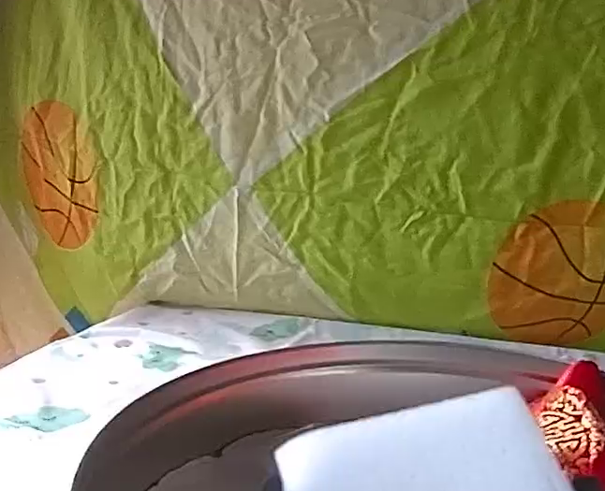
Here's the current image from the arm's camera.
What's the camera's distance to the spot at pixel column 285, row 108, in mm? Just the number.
528

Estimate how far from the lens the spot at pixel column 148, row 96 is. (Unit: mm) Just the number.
570

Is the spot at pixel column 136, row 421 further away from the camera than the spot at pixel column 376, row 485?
yes

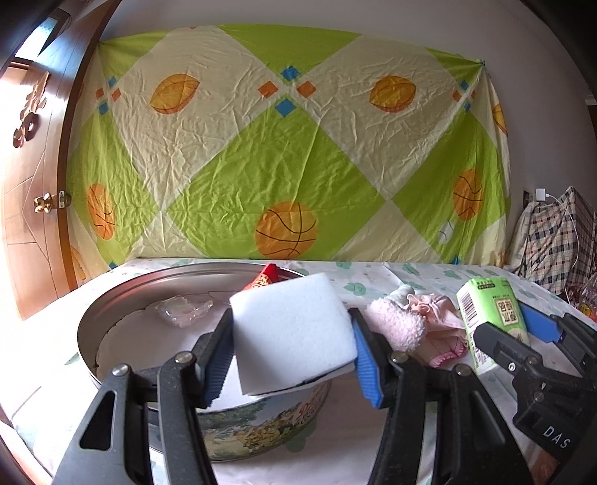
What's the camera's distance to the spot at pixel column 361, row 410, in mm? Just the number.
153

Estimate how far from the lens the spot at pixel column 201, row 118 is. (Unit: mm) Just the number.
439

